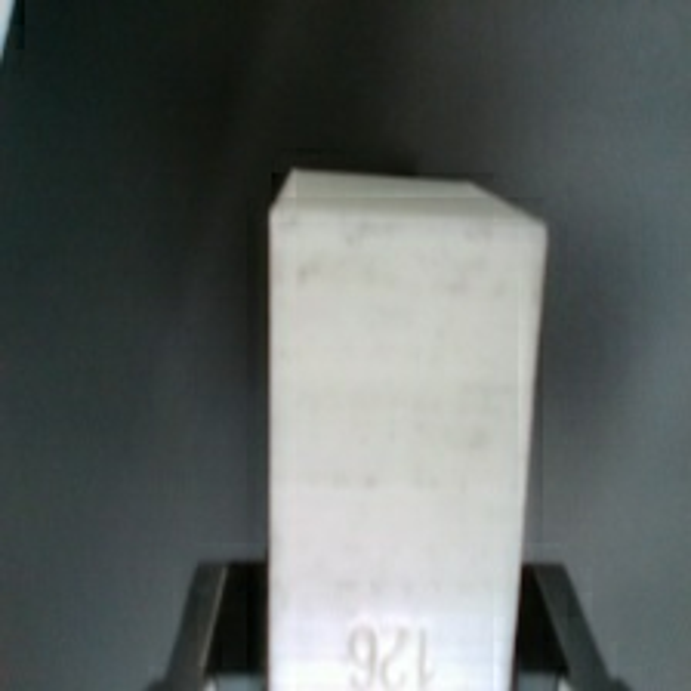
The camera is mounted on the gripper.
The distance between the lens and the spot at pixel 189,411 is 10.2 centimeters.
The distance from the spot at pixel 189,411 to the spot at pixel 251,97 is 3.9 centimeters.
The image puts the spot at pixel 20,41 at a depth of 8.8 centimeters.
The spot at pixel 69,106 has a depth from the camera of 9.0 centimeters.
